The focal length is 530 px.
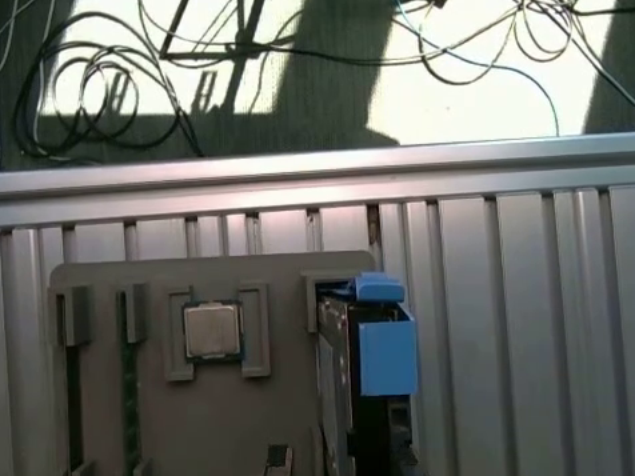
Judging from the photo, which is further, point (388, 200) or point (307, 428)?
point (388, 200)

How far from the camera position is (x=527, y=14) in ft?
4.151

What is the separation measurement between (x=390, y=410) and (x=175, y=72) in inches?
45.98

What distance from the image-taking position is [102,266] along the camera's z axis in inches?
13.08

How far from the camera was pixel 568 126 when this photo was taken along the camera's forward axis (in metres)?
1.255

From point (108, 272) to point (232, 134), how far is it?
918 millimetres

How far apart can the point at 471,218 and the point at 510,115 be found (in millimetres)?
999

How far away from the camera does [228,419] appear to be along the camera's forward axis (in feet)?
1.073

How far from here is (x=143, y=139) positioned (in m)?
1.198

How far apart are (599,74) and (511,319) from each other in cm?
114.8

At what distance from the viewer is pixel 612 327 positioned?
35.4 centimetres

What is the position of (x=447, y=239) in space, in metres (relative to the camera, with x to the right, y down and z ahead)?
(0.087, 0.001, 0.354)

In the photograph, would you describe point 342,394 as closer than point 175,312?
Yes

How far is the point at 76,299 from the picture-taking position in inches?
12.28

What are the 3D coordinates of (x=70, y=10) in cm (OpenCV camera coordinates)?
(-56.2, -51.8, 121.0)

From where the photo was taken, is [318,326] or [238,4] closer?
[318,326]

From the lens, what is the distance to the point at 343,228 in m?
0.351

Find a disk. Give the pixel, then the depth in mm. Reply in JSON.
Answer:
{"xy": [384, 352], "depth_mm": 187}

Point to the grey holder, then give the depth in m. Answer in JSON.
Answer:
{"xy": [103, 403], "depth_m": 0.323}
